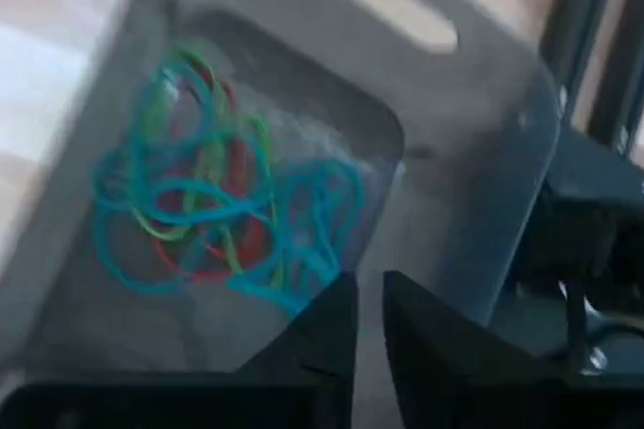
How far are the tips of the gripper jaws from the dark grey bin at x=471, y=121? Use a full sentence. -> Distance from the claw tips to the dark grey bin at x=471, y=121 is estimated at 156 mm.
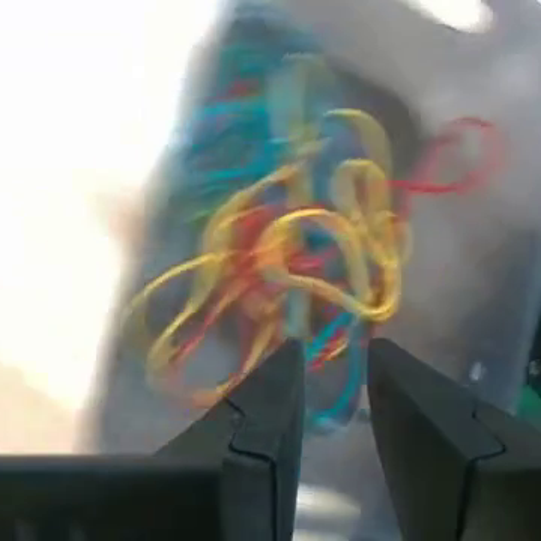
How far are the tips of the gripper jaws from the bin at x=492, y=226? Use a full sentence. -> Distance from the claw tips to the bin at x=492, y=226 is estimated at 210 mm.
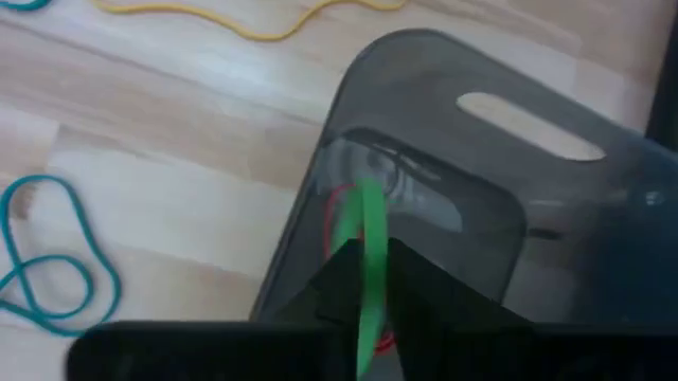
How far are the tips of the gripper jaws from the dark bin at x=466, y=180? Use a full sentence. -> Distance from the claw tips to the dark bin at x=466, y=180 is estimated at 98 mm.
